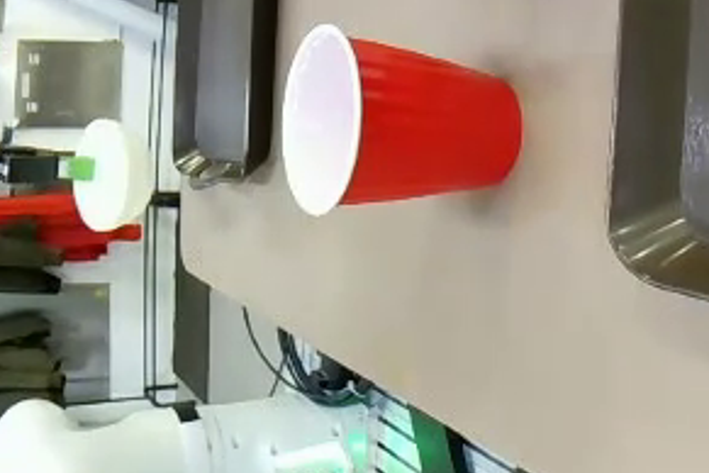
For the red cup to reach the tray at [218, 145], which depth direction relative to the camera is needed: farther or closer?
farther
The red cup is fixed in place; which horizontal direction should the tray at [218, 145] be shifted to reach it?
right
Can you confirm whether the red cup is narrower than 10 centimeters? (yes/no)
yes
